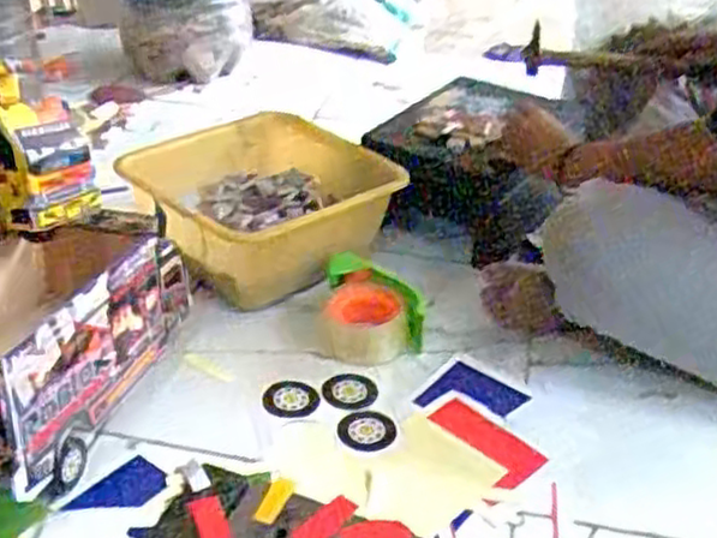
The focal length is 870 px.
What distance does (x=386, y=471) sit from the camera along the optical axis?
804mm

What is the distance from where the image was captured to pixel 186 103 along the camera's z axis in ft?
5.104

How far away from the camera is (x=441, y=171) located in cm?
107.9

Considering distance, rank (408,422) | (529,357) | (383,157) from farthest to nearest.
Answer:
(383,157) → (529,357) → (408,422)

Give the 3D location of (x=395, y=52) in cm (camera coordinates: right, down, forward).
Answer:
(6.8, -39.7, 159.9)

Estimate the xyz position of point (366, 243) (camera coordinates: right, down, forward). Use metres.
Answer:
(0.010, -0.030, 1.026)

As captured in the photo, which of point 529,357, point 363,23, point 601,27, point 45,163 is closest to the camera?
point 45,163

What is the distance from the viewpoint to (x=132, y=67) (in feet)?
5.202

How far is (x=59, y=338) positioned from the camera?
0.691 m

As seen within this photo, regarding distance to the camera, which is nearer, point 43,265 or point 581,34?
point 43,265

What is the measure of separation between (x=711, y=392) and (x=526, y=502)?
24.0 cm

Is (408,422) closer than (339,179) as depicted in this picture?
Yes

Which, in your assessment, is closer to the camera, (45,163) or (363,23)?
(45,163)

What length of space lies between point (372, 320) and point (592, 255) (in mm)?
248

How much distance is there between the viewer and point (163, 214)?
0.967 metres

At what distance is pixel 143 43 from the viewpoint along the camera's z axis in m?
1.585

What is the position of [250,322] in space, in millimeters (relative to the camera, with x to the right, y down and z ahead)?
(-123, 61, 994)

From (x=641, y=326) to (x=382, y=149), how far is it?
39.7cm

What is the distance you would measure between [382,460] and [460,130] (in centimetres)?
45.3

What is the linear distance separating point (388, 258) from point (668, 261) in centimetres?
33.0

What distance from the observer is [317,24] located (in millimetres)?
1725

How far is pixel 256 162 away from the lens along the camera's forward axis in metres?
1.126

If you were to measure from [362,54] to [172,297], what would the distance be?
834mm
